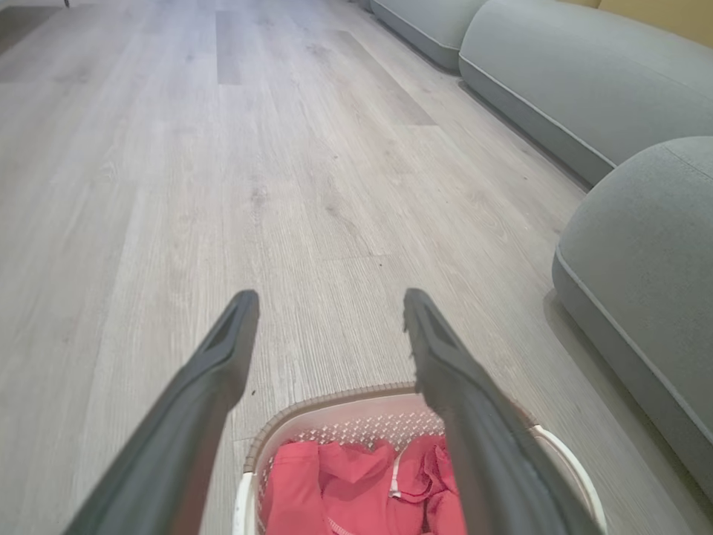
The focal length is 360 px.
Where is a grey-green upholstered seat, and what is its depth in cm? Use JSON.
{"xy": [700, 252], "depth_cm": 43.2}
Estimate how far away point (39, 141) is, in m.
0.923
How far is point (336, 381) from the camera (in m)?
0.554
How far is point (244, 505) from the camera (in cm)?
28.8
